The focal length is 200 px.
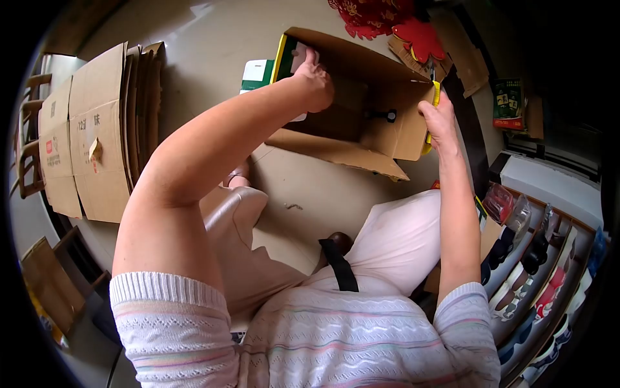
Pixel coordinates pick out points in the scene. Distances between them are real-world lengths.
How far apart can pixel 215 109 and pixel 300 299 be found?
23.2cm

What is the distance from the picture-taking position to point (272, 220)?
598 millimetres

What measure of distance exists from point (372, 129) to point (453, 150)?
27.0 centimetres

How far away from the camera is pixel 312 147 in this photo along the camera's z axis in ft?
0.995

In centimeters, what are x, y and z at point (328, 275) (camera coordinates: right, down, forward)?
(2.6, 15.9, 33.4)

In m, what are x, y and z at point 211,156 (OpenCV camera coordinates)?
(-0.085, -0.025, 0.149)

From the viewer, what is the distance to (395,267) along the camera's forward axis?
0.361 metres

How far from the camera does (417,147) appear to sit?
0.313 meters

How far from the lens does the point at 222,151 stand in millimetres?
161

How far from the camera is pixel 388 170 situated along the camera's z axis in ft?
1.055

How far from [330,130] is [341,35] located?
12.76 inches

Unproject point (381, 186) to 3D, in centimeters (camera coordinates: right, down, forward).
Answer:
(21.6, -0.2, 60.9)

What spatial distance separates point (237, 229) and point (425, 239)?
0.367 metres

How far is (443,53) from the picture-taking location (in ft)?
1.608

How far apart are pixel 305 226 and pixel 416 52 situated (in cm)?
69.5

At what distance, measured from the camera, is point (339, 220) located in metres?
0.627

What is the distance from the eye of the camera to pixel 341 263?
1.112ft
